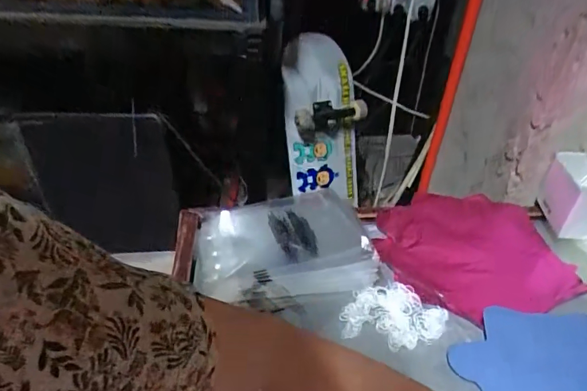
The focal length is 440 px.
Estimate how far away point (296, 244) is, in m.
0.526
